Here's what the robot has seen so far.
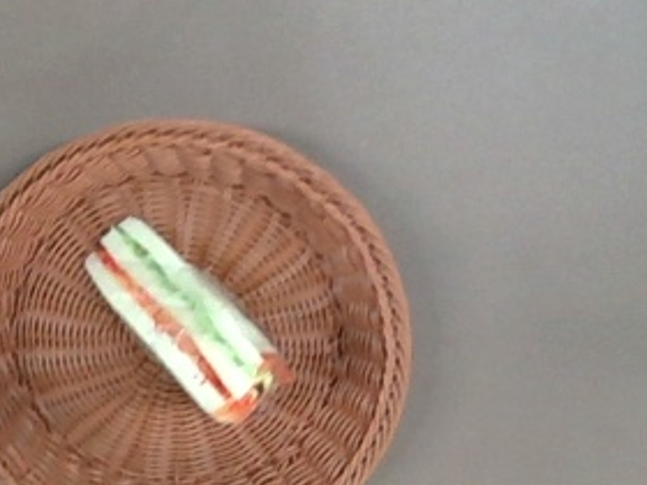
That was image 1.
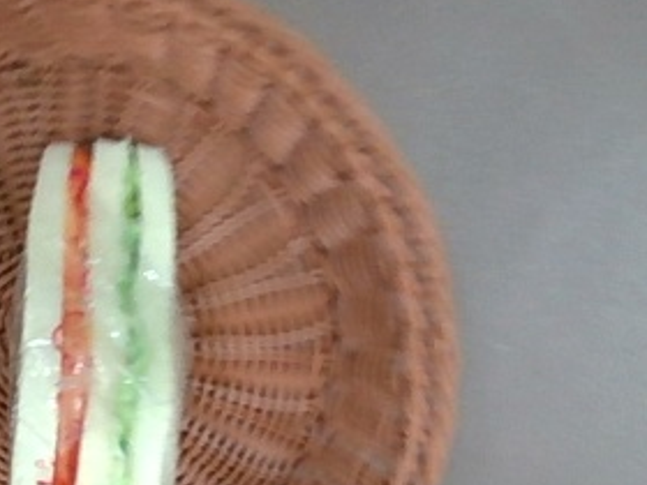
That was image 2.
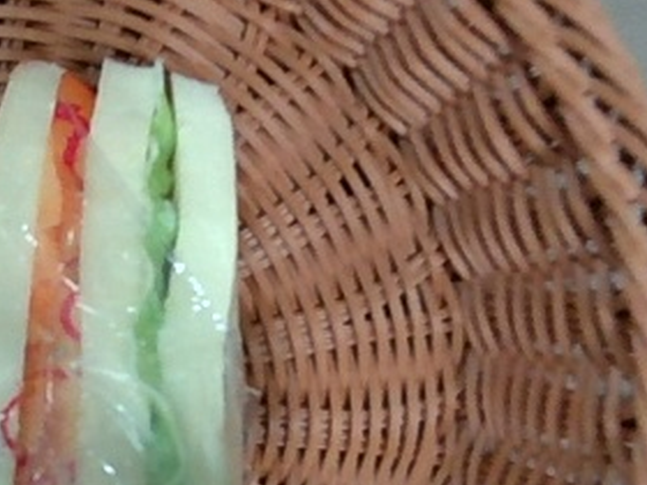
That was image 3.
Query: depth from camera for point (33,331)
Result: 148mm
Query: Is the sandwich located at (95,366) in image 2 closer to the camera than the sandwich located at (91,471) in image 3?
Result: no
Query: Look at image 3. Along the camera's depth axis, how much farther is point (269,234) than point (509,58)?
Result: 37mm
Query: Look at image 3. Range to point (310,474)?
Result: 225mm
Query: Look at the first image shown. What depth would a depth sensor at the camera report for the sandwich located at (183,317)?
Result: 517mm
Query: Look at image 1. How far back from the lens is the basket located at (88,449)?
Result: 604mm
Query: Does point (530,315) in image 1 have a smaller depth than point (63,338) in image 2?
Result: no
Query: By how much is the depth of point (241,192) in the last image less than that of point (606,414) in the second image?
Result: 172mm
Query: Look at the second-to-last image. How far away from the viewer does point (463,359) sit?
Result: 378mm
